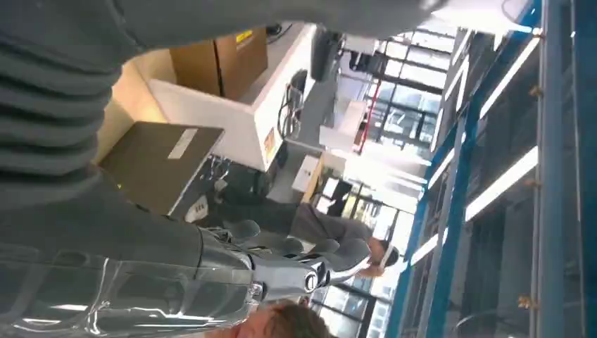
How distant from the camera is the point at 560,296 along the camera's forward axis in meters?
1.920

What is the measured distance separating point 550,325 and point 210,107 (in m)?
2.402

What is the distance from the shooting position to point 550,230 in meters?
2.080

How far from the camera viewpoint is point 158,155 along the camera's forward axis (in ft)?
1.678

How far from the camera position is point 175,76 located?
685 millimetres

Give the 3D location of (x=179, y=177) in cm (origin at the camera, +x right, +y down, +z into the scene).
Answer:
(-18.0, 0.9, 46.0)

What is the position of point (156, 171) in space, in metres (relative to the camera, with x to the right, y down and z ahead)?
(-0.229, 0.000, 0.487)

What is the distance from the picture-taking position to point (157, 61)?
0.618 m

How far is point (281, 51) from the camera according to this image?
33.67 inches

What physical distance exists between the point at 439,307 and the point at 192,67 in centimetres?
402.9

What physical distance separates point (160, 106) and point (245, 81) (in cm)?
20.0

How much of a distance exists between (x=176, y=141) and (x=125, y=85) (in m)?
0.163

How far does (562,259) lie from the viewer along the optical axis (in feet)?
6.566

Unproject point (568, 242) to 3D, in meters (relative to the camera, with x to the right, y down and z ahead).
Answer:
(1.812, 0.480, 2.030)

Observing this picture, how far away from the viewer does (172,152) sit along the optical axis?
1.650ft

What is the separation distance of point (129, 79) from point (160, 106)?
0.108 metres

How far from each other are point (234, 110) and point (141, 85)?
0.643ft

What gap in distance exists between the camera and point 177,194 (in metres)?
0.440
